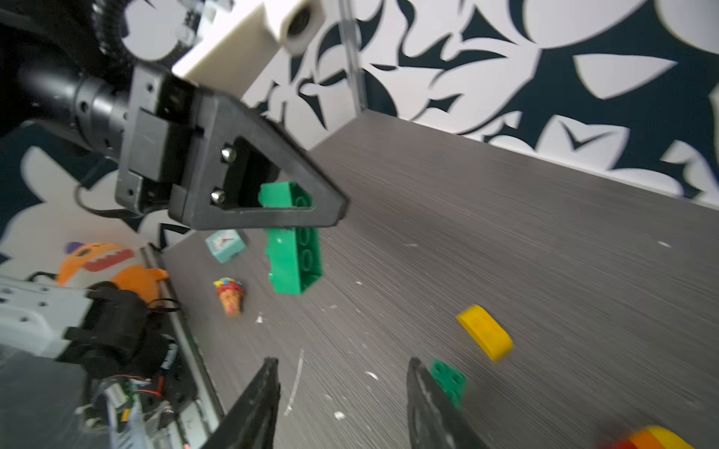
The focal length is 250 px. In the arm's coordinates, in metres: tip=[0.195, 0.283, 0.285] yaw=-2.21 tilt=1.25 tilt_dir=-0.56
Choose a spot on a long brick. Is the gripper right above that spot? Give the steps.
Long brick: pixel (296, 257)
Where the gripper would land: below the image
Gap right in the image ≈ -0.030 m
Gap up in the image ≈ 0.056 m
Image right, in the arm's axes = (cos(yaw), sin(yaw)) = (cos(-2.21), sin(-2.21)) = (-0.597, -0.803)
Image up, in the arm's axes = (-sin(yaw), cos(yaw)) = (0.803, -0.597)
Move = gap right * image right + gap up * image up = -0.030 * (-0.597, -0.803) + 0.056 * (0.803, -0.597) = (0.063, -0.009) m
Goal = tip + move = (0.195, 0.283) + (0.063, -0.009) = (0.258, 0.274) m
Length of the move = sqrt(0.063^2 + (-0.009)^2) = 0.064 m
Lined up (within 0.02 m)? 0.064 >= 0.02, so no
